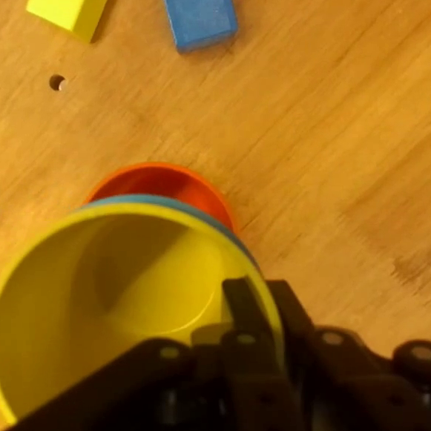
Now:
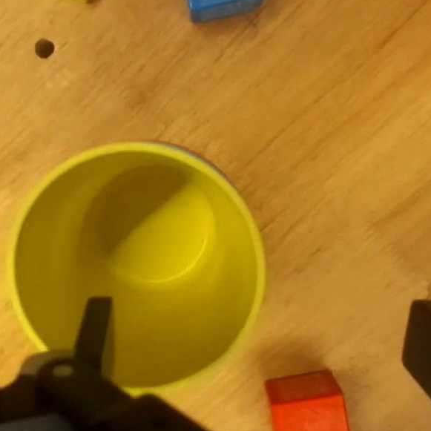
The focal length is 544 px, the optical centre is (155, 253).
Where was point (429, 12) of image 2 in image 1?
[375, 32]
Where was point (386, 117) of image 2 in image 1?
[346, 121]
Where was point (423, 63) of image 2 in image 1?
[374, 74]
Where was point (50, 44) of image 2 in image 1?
[61, 79]
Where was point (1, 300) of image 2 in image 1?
hidden
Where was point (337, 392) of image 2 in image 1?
hidden
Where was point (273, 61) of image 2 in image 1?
[248, 81]
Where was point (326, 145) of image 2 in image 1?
[298, 148]
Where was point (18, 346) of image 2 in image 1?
hidden
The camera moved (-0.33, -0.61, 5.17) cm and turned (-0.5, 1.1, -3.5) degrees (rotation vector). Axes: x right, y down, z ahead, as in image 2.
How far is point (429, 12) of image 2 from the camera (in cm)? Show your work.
Match in image 1: (375, 32)
Lens distortion: small
Corrected for the turn = (375, 32) rotated by (0.5, -1.1, 3.5) degrees = (377, 42)
Parallax in x = 377 − 429 = -52 px
Pixels from centre = 377 − 155 = 222 px
Depth = (focal length × move right − pixels from centre × move ahead) / parallax = (544 × (-0.33) − 222 × 5.17) / (-52) = (-179.52 − 1147.74) / (-52) = -1327.26 / (-52) = 25.5 cm
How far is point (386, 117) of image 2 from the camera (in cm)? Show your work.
Match in image 1: (346, 121)
Lens distortion: small
Corrected for the turn = (346, 121) rotated by (0.5, -1.1, 3.5) degrees = (343, 128)
Parallax in x = 343 − 386 = -43 px
Pixels from centre = 343 − 155 = 188 px
Depth = (focal length × move right − pixels from centre × move ahead) / parallax = (544 × (-0.33) − 188 × 5.17) / (-43) = (-179.52 − 971.96) / (-43) = -1151.48 / (-43) = 26.8 cm
